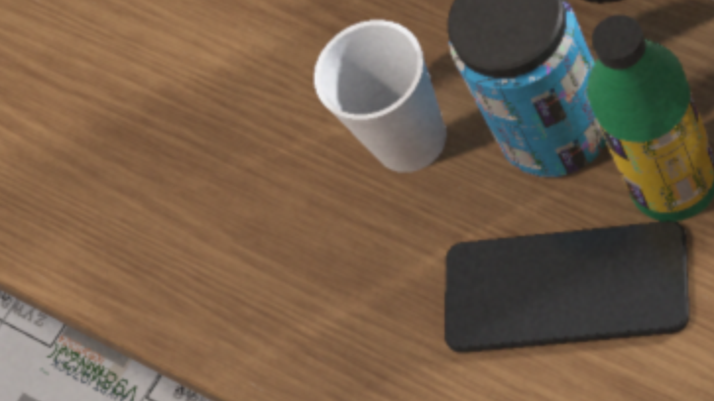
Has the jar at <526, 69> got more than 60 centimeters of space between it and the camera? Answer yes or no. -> yes
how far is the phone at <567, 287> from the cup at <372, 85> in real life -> 20 centimeters
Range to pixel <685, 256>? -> 145 centimeters
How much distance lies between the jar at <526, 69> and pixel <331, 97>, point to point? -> 16 centimeters
